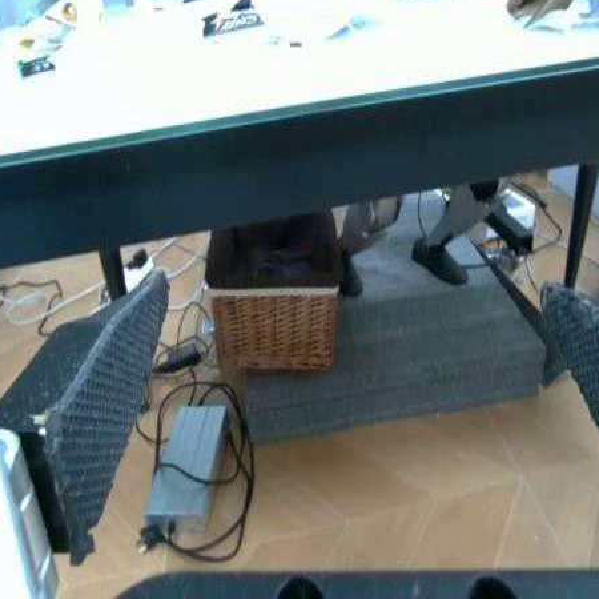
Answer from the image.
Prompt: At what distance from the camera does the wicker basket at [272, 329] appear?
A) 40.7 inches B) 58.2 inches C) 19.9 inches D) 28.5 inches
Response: A) 40.7 inches

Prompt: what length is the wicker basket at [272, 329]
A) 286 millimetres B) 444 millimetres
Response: A) 286 millimetres

